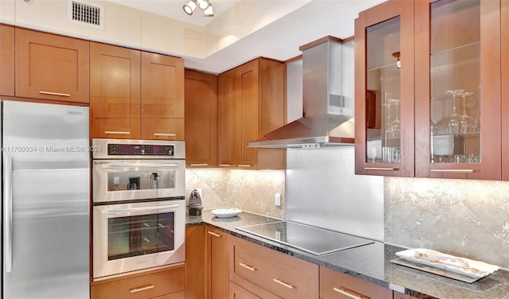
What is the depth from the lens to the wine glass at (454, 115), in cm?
150.5
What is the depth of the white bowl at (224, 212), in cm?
306.0
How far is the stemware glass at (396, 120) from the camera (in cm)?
173.7
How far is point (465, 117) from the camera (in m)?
1.47
